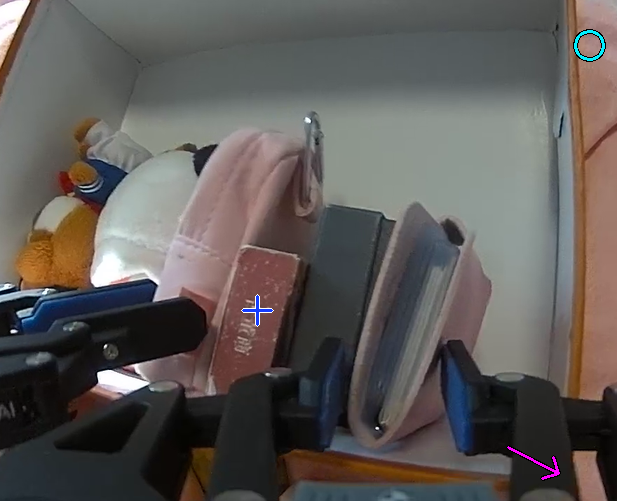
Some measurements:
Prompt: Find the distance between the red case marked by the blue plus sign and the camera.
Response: 0.19 m

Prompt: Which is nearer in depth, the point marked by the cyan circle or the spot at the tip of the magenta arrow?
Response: the spot at the tip of the magenta arrow

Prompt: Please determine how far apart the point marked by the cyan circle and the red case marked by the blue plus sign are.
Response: 0.23 m

